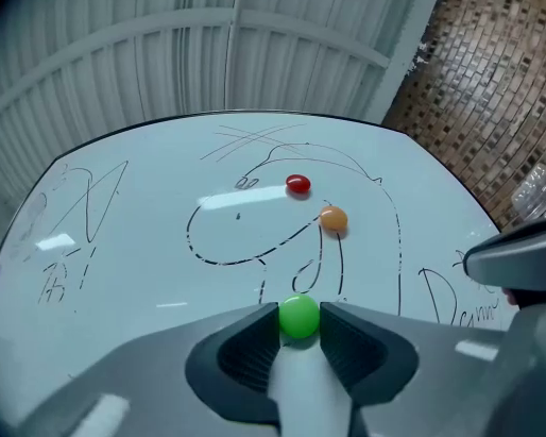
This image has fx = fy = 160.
Which is nearer to the camera, would you say: pixel (267, 101) or the round green magnet at (300, 317)?
A: the round green magnet at (300, 317)
B: pixel (267, 101)
A
Which is nearer to the camera, would you say: pixel (290, 116) or pixel (203, 96)?
A: pixel (290, 116)
B: pixel (203, 96)
A
Which is nearer to the camera, would you say: pixel (183, 192) or pixel (153, 304)?
A: pixel (153, 304)
B: pixel (183, 192)
A
Looking at this photo, what's the depth of pixel (291, 338)?
A: 10.8 cm
B: 3.0 cm
C: 1.6 cm
D: 5.7 cm
A
